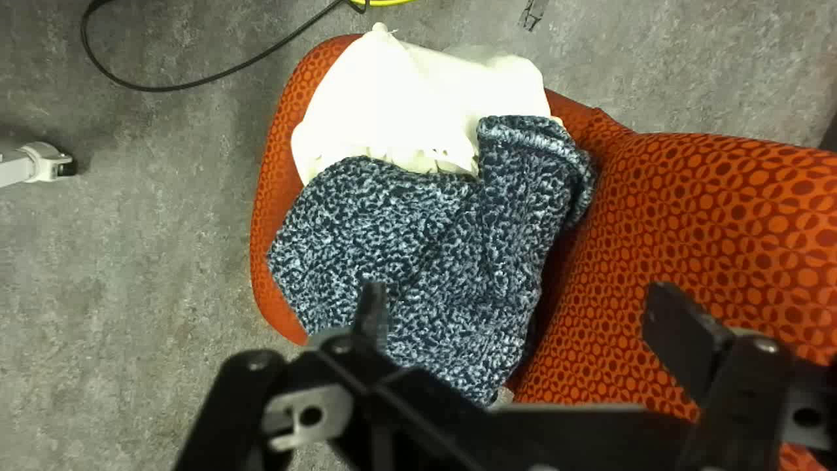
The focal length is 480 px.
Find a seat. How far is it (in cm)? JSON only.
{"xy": [710, 220], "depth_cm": 41.7}
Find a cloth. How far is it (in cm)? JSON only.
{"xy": [443, 234], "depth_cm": 59.3}
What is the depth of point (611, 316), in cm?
54.6
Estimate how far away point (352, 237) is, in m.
0.605
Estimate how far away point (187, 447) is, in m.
0.084
